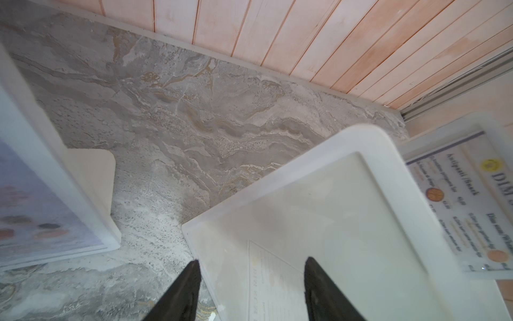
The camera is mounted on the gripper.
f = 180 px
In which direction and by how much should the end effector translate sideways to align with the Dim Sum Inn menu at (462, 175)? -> 21.4 cm to the right.
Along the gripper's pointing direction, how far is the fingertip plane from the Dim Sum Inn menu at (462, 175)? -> Approximately 9.6 cm.
